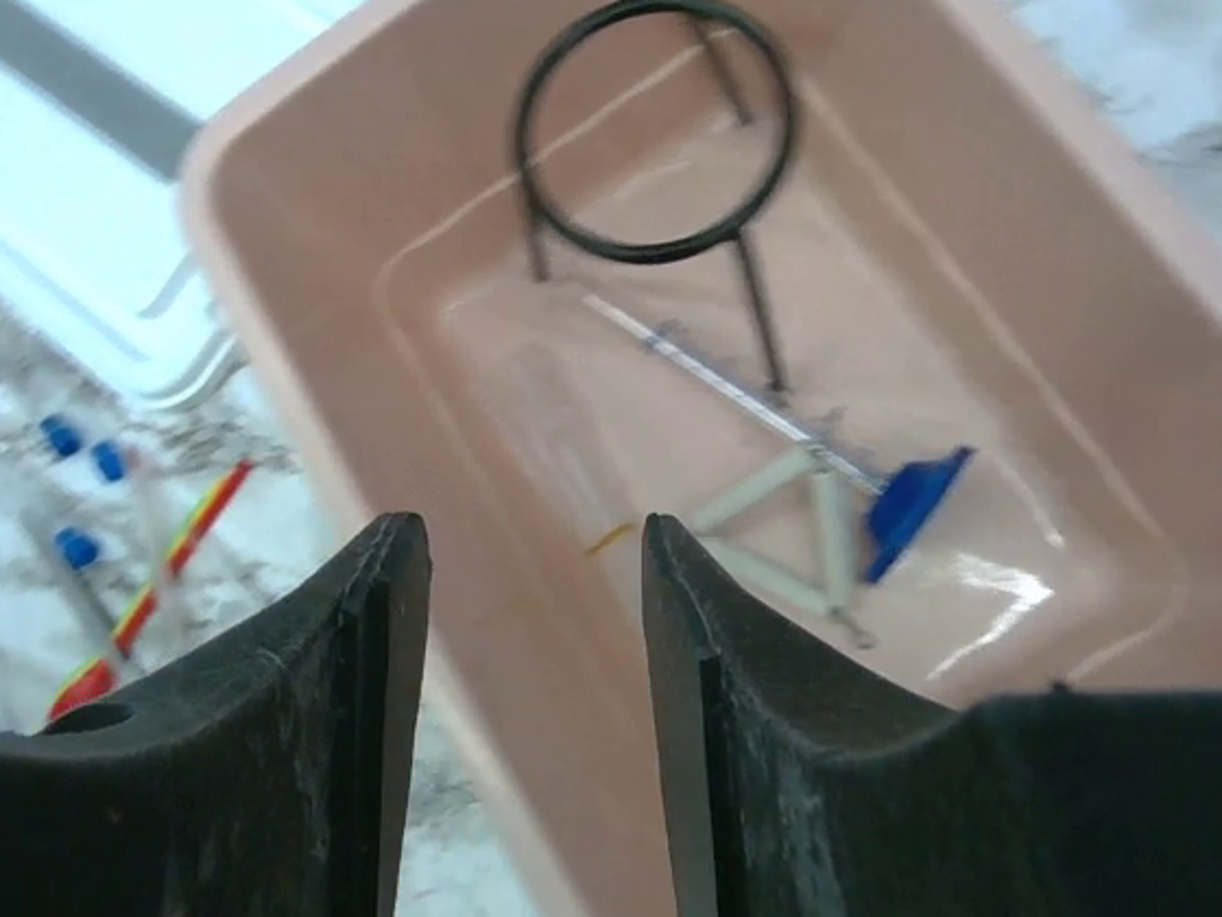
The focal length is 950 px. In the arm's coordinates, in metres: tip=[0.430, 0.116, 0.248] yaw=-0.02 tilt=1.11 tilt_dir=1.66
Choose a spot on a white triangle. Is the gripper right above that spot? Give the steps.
White triangle: at (793, 505)
Going straight down, the gripper lands at: (688, 588)
Error right in the picture ≈ 0.041 m
Error up in the picture ≈ 0.030 m
Picture right, in the arm's axes = (cos(yaw), sin(yaw)) = (cos(-0.02), sin(-0.02)) = (1.000, -0.020)
Picture up, in the arm's axes = (-sin(yaw), cos(yaw)) = (0.020, 1.000)
Move = error right · picture right + error up · picture up = 0.041 · (1.000, -0.020) + 0.030 · (0.020, 1.000) = (0.042, 0.029) m
Target = tip + move = (0.430, 0.116) + (0.042, 0.029) = (0.472, 0.145) m
Distance to move = √(0.042² + 0.029²) = 0.051 m
Lined up (within 0.02 m)? 0.051 ≥ 0.02, so no
